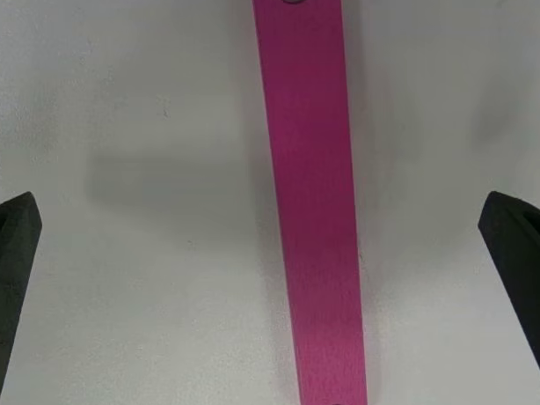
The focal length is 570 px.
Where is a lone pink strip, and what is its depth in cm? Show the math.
Pixel: (312, 188)
Opposite edges: (275, 190), (353, 183)
Size in the image = √((353 − 275)² + (190 − 183)²) = 78 px
Physical size ≈ 1.8 cm
Depth = focal length × physical size / size in the image = 570 × 1.8 / 78 = 13.2 cm
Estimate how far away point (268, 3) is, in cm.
11.4
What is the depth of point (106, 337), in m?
0.154
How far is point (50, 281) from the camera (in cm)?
14.8
